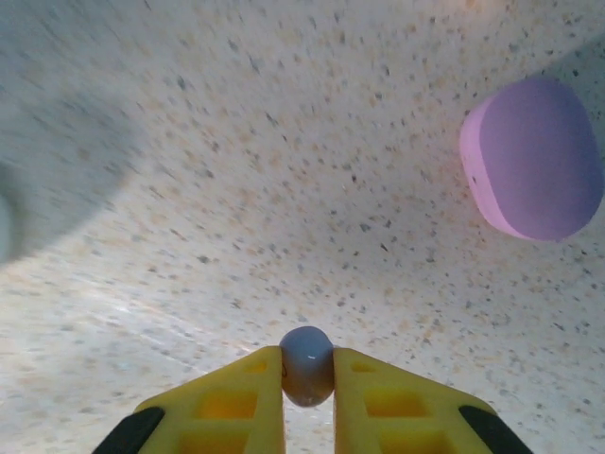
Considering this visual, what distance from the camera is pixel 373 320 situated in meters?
0.163

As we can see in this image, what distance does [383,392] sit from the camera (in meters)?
0.070

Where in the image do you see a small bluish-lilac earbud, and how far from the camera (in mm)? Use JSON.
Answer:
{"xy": [307, 365], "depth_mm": 85}

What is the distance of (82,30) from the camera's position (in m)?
0.152

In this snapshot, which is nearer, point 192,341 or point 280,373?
point 280,373

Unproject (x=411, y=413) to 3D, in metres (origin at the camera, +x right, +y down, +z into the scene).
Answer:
(0.021, 0.035, 0.071)

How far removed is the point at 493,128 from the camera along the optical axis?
12.9cm

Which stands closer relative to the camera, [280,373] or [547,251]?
[280,373]

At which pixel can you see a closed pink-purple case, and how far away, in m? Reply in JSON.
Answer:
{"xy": [532, 156], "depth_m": 0.129}

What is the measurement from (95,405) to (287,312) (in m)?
0.099

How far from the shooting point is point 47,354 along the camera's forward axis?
166 millimetres

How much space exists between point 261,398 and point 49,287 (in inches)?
5.62

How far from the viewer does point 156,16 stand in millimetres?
151

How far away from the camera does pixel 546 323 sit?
0.531 feet

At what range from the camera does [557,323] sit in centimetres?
16.2

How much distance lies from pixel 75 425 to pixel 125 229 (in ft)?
0.313

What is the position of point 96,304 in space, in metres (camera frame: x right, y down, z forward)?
(-0.092, 0.033, 0.163)

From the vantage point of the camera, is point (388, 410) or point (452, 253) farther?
point (452, 253)
